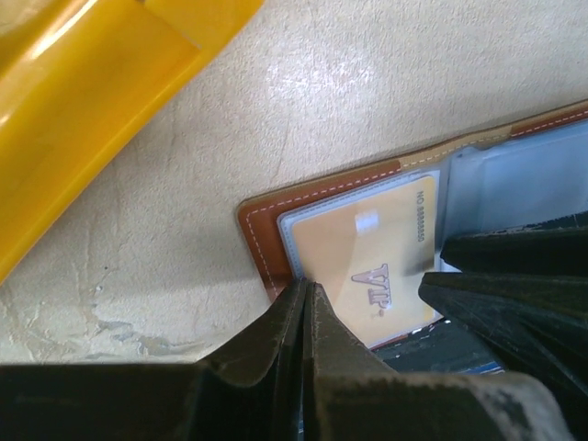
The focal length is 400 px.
Do the jaws appear to the right of the gold credit card near (366, 243)?
a) Yes
b) No
Answer: b
The gold credit card near (366, 243) is the destination. Which way should the card holder near (260, 211) be pushed: left or right?
a) left
b) right
Answer: b
